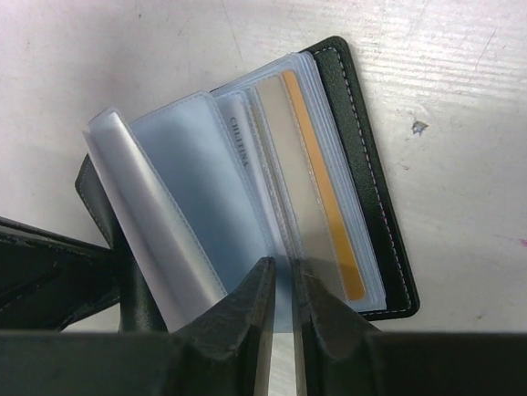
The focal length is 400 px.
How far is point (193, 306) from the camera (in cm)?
16.5
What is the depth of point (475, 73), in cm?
12.6
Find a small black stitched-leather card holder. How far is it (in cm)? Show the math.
Location: (237, 177)
Edge pixels: (128, 243), (382, 173)
Size in the image = √((382 - 128)² + (243 - 173)²) = 263 px
Real size ≈ 10.6 cm
Depth = focal length · real size / size in the image = 400 · 10.6 / 263 = 16.1 cm
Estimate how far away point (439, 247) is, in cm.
14.1
